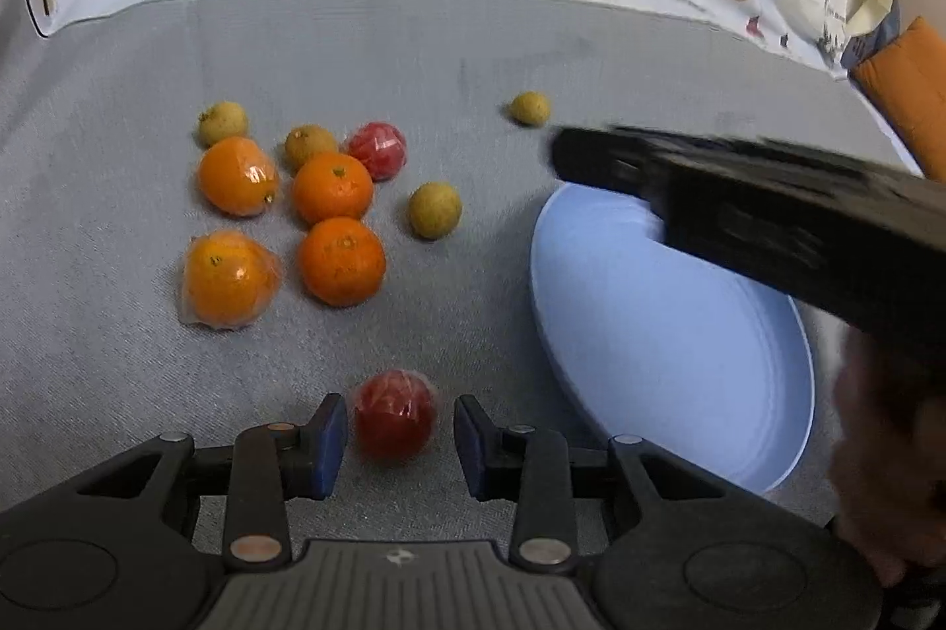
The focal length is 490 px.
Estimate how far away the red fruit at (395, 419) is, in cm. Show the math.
Physical span ≈ 3.4 cm
Edges: (392, 370), (398, 462)
Span in pixels = √((398 - 392)² + (462 - 370)²) = 92 px
Distance from the camera = focal length · physical span / span in pixels = 490 · 3.4 / 92 = 18.1 cm
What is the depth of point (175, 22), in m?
0.31
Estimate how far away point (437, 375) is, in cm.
20.6
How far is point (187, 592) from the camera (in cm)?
4.8
